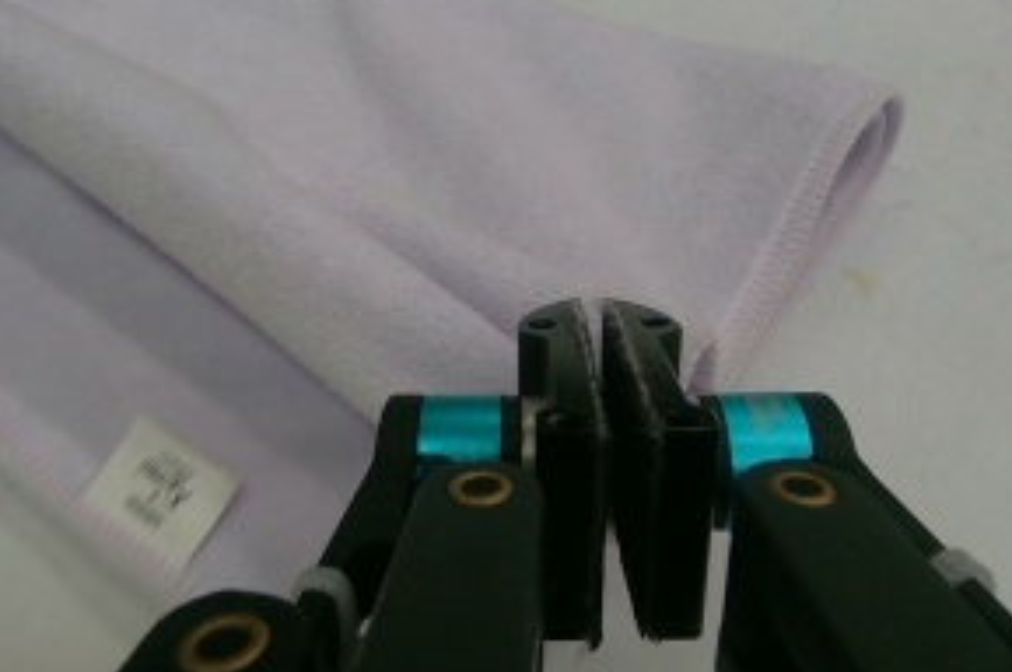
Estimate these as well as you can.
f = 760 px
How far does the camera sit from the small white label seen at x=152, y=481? 16 cm.
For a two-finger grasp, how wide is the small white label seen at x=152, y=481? roughly 2 cm
